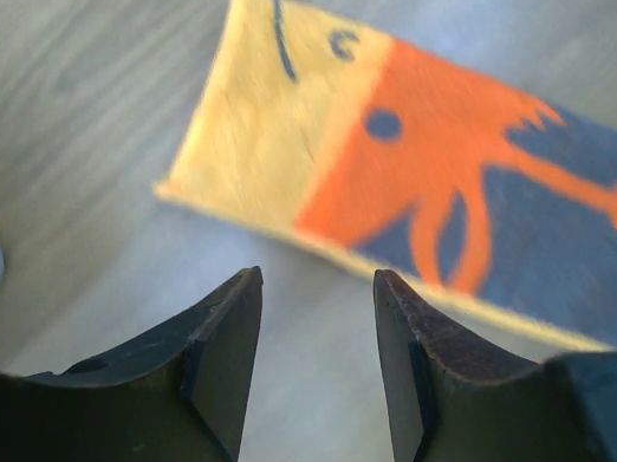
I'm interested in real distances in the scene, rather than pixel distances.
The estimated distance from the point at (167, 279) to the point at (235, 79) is 119 millimetres.
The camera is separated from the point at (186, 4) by 254 millimetres.
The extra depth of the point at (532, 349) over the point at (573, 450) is 241 millimetres.
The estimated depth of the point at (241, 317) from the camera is 123 millimetres.
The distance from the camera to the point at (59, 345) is 273 millimetres.
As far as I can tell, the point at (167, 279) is 270 millimetres from the camera.
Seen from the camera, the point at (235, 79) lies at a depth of 251 millimetres.
